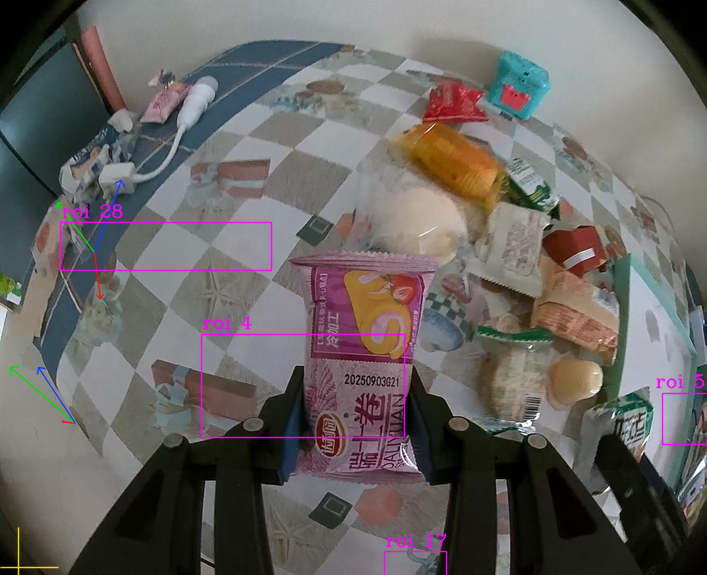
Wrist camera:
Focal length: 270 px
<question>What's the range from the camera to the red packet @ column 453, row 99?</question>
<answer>Depth: 22.0 centimeters.</answer>
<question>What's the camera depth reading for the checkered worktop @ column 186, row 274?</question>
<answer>I'd estimate 18.7 centimeters.</answer>
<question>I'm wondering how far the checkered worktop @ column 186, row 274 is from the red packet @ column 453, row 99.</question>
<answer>Around 31.6 centimeters.</answer>
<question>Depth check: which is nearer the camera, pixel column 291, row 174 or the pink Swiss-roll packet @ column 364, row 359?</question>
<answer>The pink Swiss-roll packet @ column 364, row 359.</answer>
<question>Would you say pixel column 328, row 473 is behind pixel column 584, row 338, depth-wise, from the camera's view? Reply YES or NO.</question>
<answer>NO.</answer>
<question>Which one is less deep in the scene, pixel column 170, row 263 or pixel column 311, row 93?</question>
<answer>Pixel column 170, row 263, I think.</answer>
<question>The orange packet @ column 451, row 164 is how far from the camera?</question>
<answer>It's 19.1 centimeters away.</answer>
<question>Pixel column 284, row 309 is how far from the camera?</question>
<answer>Roughly 18.1 centimeters from the viewpoint.</answer>
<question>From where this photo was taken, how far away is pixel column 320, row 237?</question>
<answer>Pixel column 320, row 237 sits about 19.9 centimeters away.</answer>
